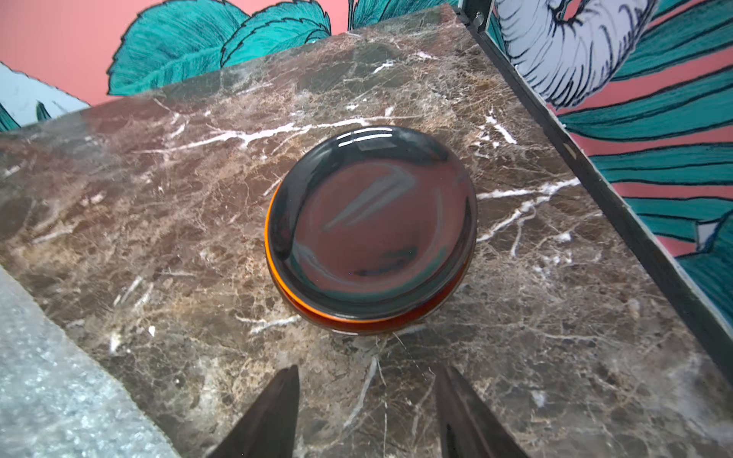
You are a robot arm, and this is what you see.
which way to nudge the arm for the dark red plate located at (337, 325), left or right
left

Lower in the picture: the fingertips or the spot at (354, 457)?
the spot at (354, 457)

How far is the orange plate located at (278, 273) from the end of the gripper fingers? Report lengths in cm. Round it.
roughly 10 cm

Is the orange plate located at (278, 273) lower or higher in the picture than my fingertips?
higher

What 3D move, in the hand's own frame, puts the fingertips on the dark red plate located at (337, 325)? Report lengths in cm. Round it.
left 2 cm, down 3 cm, forward 6 cm

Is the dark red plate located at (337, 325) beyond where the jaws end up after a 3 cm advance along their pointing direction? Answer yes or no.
yes

